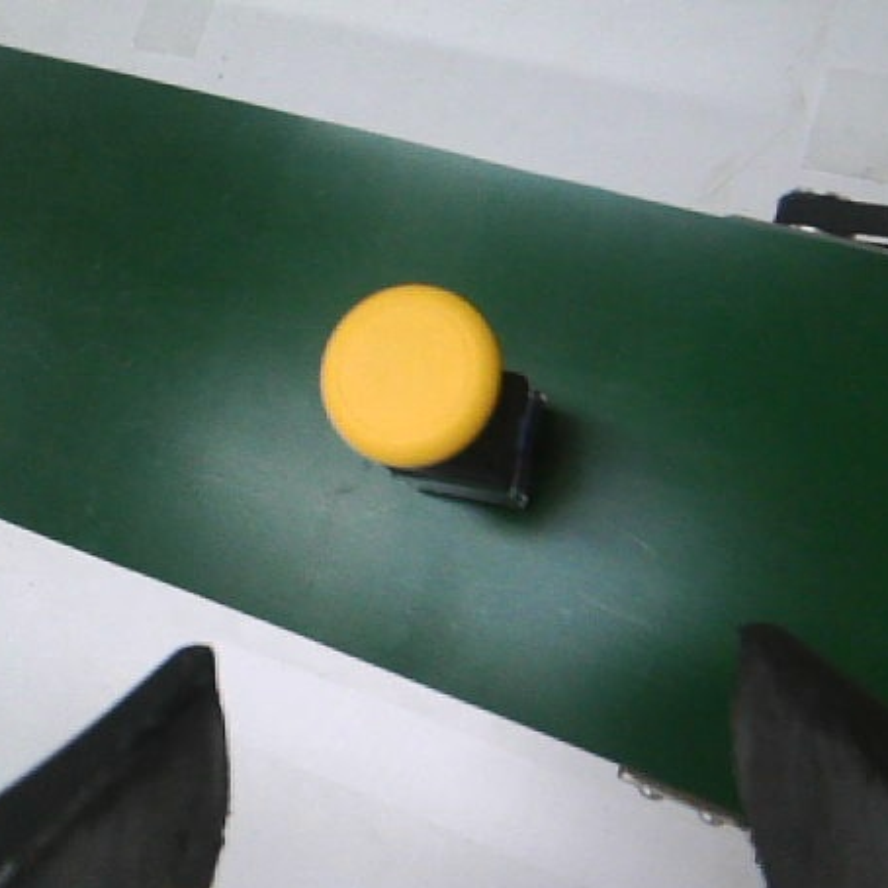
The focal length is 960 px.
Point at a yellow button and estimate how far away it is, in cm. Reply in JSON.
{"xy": [411, 356], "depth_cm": 18.1}
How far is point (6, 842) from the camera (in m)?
0.074
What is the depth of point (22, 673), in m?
0.355
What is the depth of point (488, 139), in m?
0.364
